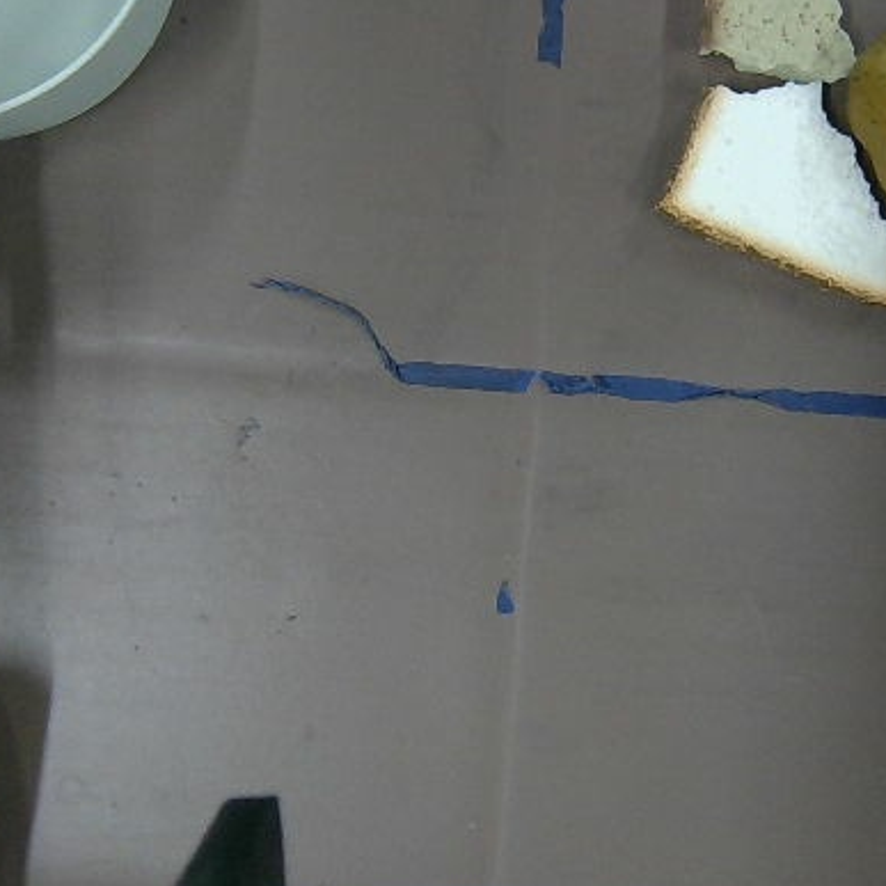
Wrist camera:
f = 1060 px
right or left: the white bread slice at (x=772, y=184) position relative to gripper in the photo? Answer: right
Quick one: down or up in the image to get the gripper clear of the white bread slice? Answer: down
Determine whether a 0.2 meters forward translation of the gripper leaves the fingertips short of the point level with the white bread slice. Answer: yes
